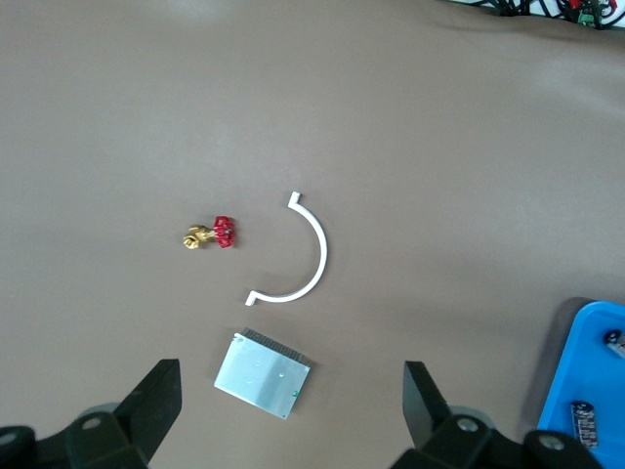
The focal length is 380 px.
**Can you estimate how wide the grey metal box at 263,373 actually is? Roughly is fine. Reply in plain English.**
roughly 13cm

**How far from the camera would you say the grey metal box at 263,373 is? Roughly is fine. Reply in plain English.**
I'd estimate 60cm.

